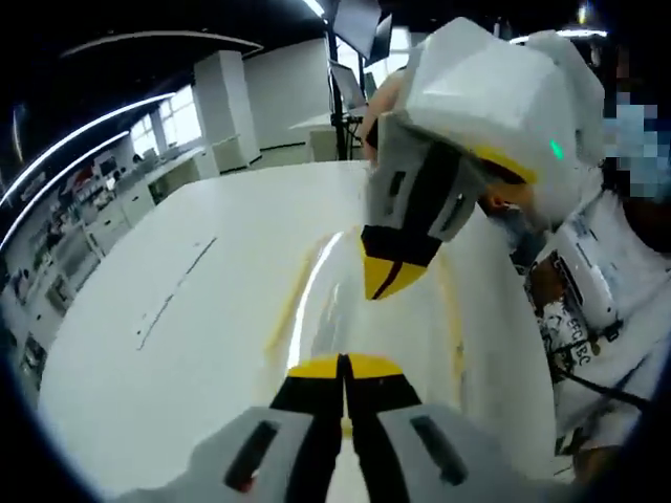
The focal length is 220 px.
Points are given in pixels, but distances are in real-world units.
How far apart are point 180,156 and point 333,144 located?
2.593 meters

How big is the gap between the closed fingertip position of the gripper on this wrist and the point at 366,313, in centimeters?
13.8

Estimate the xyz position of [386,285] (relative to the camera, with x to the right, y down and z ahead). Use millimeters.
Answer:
(33, 25, 155)

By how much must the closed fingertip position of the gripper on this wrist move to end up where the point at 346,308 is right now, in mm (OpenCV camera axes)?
(9, 20, 141)

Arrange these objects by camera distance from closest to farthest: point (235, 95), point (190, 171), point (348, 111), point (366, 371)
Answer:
point (366, 371) < point (348, 111) < point (190, 171) < point (235, 95)

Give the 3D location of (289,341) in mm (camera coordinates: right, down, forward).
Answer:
(-59, 104, 237)

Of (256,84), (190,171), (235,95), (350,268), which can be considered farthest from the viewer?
(256,84)

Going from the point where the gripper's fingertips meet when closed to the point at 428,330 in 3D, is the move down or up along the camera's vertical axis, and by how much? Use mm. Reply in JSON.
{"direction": "down", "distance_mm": 40}

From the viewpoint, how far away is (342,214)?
0.439 metres

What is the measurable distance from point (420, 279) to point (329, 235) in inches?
6.94

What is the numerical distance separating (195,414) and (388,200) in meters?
0.291

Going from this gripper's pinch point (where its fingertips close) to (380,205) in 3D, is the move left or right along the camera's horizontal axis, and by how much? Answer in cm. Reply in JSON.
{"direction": "right", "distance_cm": 2.4}

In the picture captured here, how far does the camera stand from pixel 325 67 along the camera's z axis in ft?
10.963

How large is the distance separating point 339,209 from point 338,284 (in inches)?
8.24

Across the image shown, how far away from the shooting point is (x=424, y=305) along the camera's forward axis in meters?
0.253

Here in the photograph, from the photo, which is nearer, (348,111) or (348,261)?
(348,261)

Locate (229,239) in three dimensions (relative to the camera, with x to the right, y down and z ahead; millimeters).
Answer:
(-234, -24, 420)

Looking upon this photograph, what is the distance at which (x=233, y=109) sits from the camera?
3219 millimetres

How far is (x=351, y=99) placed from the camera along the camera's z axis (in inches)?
28.01

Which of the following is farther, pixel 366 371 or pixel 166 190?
pixel 166 190

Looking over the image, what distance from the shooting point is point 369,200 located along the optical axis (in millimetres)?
118

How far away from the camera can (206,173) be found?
2508mm

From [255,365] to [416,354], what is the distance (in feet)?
0.586

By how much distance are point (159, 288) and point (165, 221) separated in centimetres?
39.8

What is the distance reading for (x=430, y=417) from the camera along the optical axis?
47mm

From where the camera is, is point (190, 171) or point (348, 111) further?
point (190, 171)

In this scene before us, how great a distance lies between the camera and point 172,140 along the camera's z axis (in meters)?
3.897
